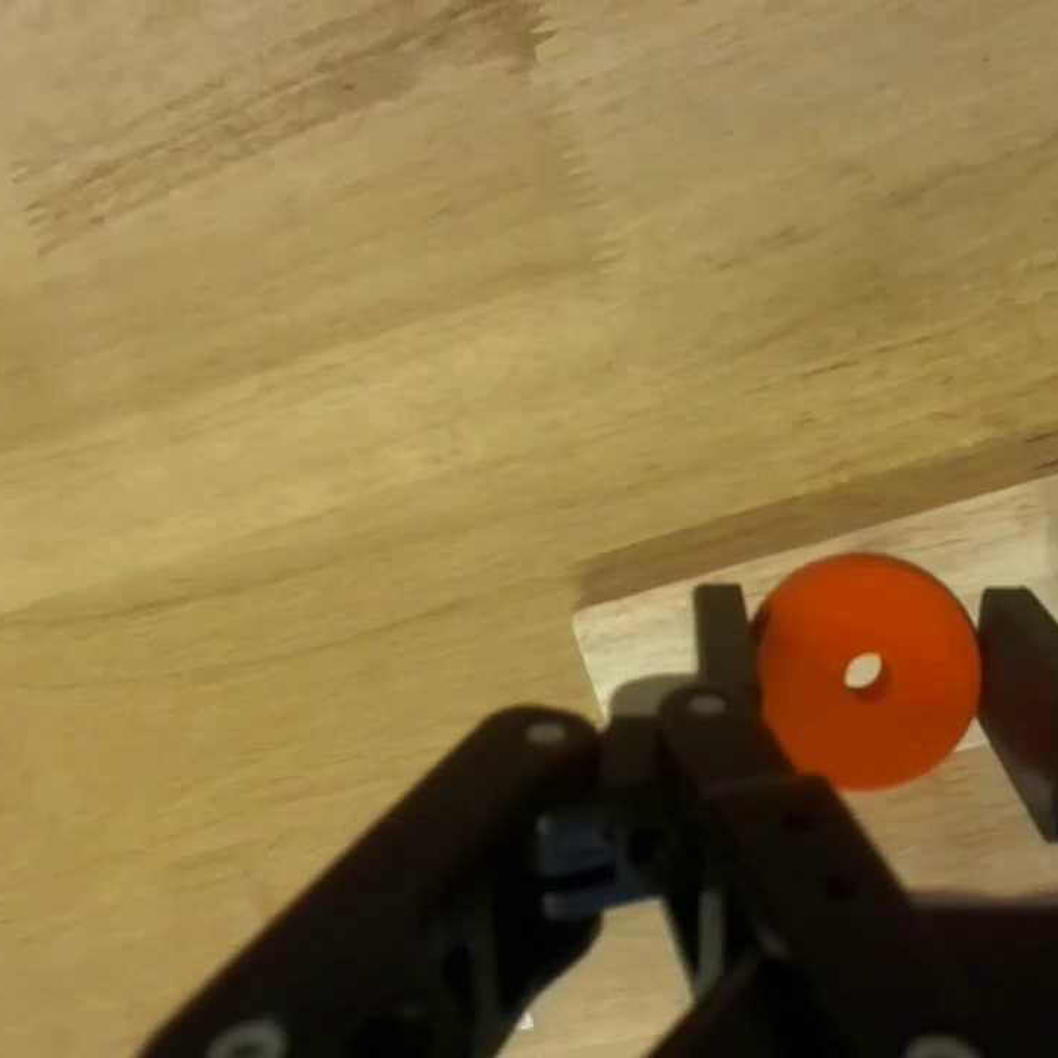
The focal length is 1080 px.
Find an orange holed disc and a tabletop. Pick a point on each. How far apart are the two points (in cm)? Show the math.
Orange holed disc: at (920, 663), depth ≈ 16.6 cm
Tabletop: at (206, 589), depth ≈ 27.1 cm
Gap across the image ≈ 15.5 cm
Depth gap = 27.1 - 16.6 = 10.5 cm
Straight-line distance = sqrt(gap across the image^2 + depth gap^2) = sqrt(15.5^2 + 10.5^2) = 18.7 cm
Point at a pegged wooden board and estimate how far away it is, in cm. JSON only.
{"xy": [648, 632], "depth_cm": 24.3}
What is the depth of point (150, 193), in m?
0.252
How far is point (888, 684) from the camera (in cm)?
16.7
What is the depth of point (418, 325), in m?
0.249
